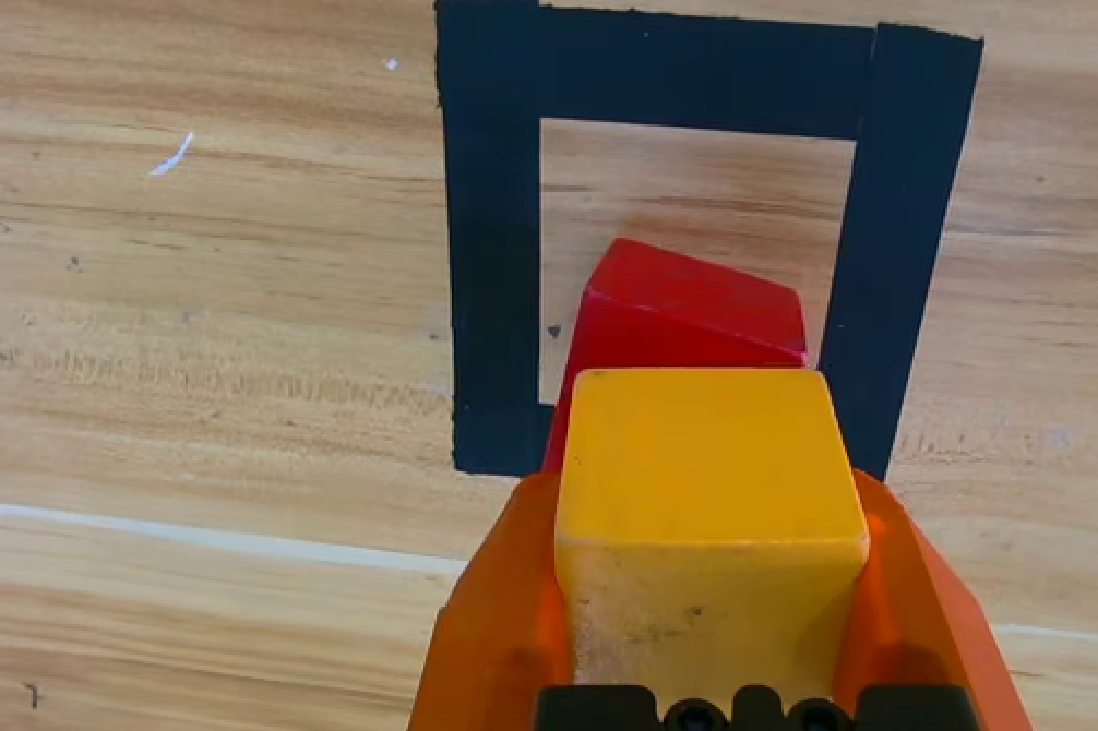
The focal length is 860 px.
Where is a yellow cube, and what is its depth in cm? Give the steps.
Location: (710, 548)
Opposite edges: (555, 538), (867, 538)
Size in pixels = 867 − 555 = 312 px
Actual size ≈ 4.2 cm
Depth = focal length × actual size ÷ size in pixels = 860 × 4.2 ÷ 312 = 11.6 cm
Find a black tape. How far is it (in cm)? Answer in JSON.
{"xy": [520, 62], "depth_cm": 16.5}
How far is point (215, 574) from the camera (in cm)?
23.2
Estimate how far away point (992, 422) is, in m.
0.189
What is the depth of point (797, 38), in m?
0.158
